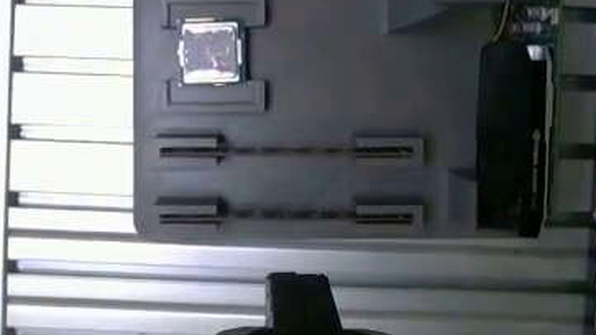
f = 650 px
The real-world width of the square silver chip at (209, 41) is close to 3.5 centimetres.
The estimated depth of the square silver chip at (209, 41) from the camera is 35.4 centimetres.
